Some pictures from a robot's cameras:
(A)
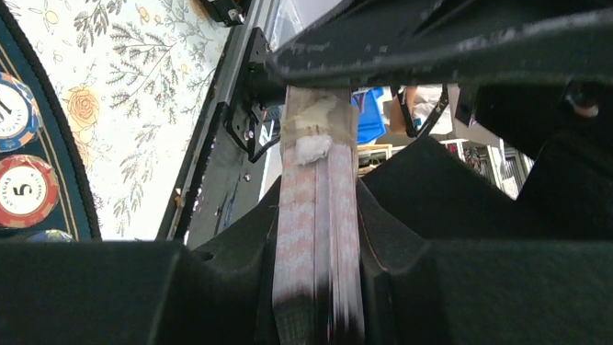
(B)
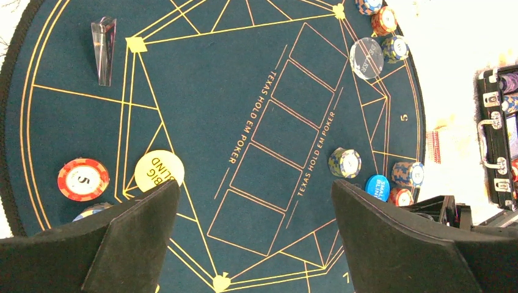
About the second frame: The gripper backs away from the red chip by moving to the right.
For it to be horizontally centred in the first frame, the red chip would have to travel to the right.
